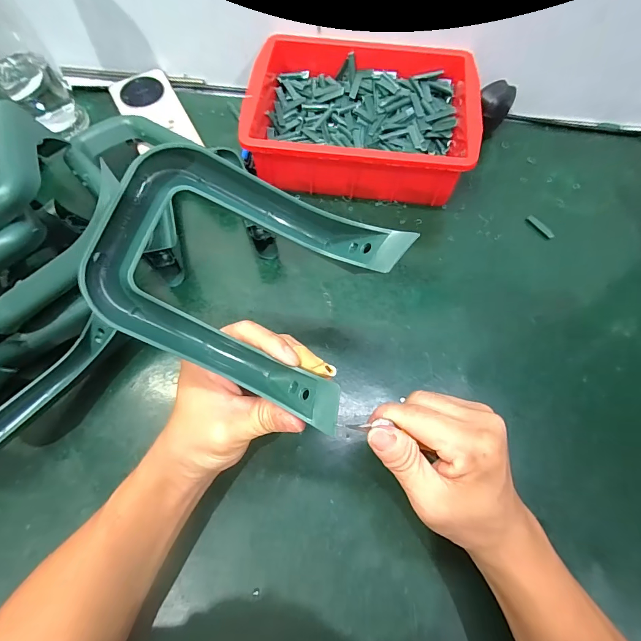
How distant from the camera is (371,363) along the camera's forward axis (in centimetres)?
35.2

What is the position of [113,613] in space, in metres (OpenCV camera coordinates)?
(-0.133, 0.187, 0.233)

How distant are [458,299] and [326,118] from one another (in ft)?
0.90

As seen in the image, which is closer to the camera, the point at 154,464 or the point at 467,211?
the point at 154,464

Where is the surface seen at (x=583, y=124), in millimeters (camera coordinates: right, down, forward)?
(351, -262, 487)

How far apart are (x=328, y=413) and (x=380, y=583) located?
17.5 centimetres

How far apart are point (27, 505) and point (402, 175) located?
0.46 meters

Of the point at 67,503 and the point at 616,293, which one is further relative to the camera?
the point at 616,293

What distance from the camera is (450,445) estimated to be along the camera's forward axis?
212mm

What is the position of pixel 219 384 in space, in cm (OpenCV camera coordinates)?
(-6.6, 4.2, 23.6)

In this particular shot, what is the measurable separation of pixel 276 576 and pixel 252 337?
19.6 centimetres

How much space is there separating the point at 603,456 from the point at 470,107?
363 millimetres

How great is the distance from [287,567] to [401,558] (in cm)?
9.1

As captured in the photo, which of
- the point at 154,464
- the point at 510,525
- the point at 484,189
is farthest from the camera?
the point at 484,189

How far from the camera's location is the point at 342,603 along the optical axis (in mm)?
276

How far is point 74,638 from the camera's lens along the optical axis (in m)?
0.22

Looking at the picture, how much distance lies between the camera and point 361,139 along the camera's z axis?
43.5cm

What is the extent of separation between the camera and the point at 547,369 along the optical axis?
1.142 ft

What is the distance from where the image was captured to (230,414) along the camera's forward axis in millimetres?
226

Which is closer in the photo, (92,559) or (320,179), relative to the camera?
(92,559)

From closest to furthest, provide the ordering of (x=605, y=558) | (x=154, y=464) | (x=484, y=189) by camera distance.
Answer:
(x=154, y=464), (x=605, y=558), (x=484, y=189)

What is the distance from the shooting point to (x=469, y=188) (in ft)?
1.43

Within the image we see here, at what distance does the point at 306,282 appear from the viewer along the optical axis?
0.39 meters
